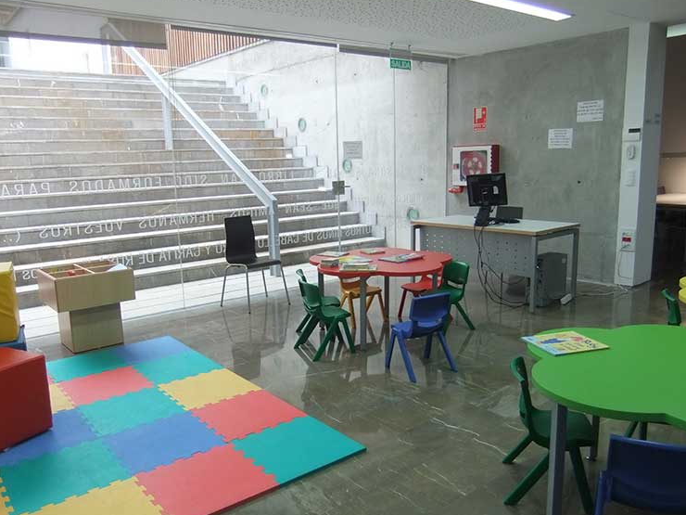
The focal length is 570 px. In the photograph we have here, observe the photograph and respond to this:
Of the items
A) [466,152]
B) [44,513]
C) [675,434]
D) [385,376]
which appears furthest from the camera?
[466,152]

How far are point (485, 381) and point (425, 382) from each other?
0.46 metres

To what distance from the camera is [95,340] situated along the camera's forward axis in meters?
5.44

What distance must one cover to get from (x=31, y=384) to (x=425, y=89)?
7320mm

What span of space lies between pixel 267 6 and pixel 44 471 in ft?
14.5

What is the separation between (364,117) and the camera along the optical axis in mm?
8900

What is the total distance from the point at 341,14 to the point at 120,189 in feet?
10.6

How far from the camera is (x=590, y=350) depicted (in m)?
2.86

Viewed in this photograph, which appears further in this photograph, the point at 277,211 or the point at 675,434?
the point at 277,211

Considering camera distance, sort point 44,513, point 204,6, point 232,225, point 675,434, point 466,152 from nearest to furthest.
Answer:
point 44,513
point 675,434
point 204,6
point 232,225
point 466,152

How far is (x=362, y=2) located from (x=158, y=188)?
10.6 ft

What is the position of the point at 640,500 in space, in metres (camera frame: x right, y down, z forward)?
(1.11, 0.91, 2.15)

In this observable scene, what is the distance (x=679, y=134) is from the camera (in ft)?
33.2

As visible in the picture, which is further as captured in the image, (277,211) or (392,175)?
(392,175)

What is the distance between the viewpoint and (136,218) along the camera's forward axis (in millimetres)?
6940

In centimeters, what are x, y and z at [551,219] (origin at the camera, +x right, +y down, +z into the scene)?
(287, -52, 795)

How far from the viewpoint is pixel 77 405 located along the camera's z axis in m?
4.15

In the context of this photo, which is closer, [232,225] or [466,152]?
[232,225]

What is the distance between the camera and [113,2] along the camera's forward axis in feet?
17.6

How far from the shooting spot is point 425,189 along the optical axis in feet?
30.7

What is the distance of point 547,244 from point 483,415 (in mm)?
4724

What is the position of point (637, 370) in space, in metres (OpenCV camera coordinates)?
(1.33, 0.51, 2.60)

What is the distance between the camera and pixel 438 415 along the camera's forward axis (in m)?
3.88
